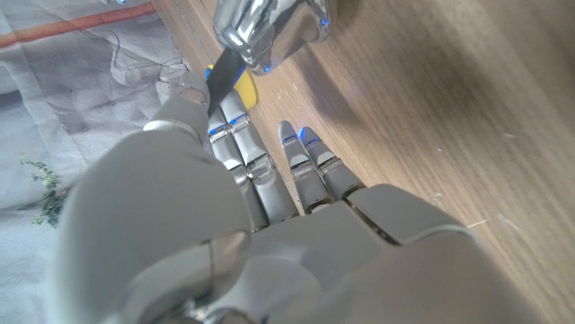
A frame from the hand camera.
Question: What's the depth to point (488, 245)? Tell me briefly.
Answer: Seen from the camera, point (488, 245) lies at a depth of 5 inches.

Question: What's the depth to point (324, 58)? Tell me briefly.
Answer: Seen from the camera, point (324, 58) lies at a depth of 6 inches.

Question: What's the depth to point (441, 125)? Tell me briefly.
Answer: Seen from the camera, point (441, 125) lies at a depth of 5 inches.

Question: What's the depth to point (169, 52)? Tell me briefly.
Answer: Seen from the camera, point (169, 52) lies at a depth of 27 inches.

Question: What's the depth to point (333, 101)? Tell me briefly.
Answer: Seen from the camera, point (333, 101) lies at a depth of 7 inches.

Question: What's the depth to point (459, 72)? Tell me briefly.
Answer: Seen from the camera, point (459, 72) lies at a depth of 4 inches.

